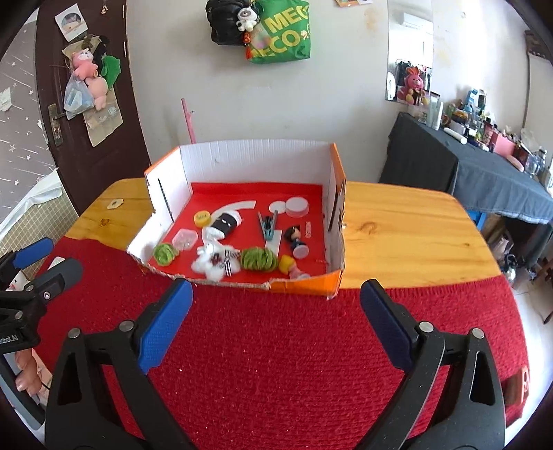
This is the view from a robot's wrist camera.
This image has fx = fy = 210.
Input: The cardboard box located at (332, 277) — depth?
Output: about 204 millimetres
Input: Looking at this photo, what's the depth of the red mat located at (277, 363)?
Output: about 180 millimetres
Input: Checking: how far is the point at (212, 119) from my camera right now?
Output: about 1271 millimetres
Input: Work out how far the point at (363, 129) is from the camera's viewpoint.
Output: about 1135 millimetres
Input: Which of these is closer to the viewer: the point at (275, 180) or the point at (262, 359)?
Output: the point at (262, 359)
